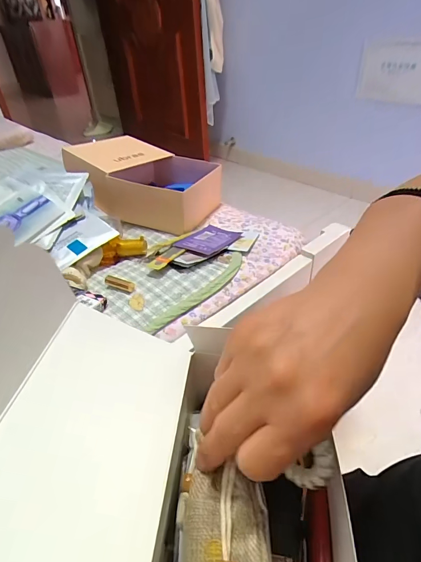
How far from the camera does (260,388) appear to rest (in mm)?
174

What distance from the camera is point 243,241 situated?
1.738ft

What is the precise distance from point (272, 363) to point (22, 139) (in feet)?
3.845

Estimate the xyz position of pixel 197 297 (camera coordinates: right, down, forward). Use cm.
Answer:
(-1.6, 2.1, 44.9)

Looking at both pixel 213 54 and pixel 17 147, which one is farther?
pixel 213 54

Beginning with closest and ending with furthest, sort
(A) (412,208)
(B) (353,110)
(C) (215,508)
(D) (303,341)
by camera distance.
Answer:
(D) (303,341), (C) (215,508), (A) (412,208), (B) (353,110)

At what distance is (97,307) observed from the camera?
42.0 centimetres

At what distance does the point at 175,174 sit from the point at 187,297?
1.101 ft

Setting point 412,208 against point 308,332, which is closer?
point 308,332

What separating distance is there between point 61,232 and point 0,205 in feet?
0.366

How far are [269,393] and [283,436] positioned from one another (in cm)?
2.0

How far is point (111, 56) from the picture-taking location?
2.178m

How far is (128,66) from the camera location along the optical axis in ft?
6.757

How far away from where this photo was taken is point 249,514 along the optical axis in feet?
0.647

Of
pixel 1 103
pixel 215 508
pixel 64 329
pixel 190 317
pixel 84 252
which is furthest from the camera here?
pixel 1 103

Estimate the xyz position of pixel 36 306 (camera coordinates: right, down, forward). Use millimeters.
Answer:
(-111, 16, 225)

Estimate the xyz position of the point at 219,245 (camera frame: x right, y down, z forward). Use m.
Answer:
(0.014, -0.051, 0.518)

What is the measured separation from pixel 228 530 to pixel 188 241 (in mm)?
392

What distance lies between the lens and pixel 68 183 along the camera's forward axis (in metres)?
0.570

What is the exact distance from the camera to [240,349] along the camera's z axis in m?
0.189

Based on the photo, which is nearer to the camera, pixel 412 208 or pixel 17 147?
pixel 412 208

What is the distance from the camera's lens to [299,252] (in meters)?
0.539

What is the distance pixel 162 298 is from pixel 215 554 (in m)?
0.289
